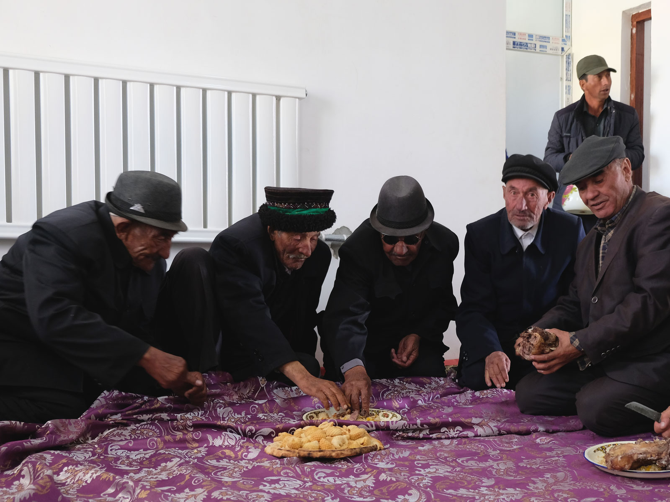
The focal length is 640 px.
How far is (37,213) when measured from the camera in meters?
3.57

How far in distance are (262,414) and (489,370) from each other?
105cm

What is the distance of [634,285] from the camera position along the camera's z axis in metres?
2.56

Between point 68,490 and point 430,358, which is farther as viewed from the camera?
point 430,358

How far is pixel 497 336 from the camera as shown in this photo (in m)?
3.20

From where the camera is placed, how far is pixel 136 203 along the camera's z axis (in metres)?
2.44

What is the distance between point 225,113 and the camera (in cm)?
396

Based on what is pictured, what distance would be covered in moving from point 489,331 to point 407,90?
7.00ft

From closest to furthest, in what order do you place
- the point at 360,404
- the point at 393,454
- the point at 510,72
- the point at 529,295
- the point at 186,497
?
the point at 186,497
the point at 393,454
the point at 360,404
the point at 529,295
the point at 510,72

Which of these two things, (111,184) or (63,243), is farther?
(111,184)

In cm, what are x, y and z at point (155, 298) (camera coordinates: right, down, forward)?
(-79, 21, 281)

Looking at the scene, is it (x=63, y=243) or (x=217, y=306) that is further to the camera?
(x=217, y=306)

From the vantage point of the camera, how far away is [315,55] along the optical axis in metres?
4.32

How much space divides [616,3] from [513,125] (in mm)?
1589

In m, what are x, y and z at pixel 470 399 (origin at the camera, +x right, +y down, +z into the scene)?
(0.62, 0.68, 2.91)

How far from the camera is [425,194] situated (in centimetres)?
475

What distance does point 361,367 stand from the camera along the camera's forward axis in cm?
273

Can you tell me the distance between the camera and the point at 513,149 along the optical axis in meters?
6.69

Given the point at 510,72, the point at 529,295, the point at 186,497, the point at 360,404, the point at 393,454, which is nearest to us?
the point at 186,497

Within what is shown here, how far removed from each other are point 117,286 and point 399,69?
2.78 meters

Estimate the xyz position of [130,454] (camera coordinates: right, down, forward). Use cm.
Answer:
(-67, 67, 210)

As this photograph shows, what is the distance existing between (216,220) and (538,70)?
4389mm

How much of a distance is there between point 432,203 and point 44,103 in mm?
2632
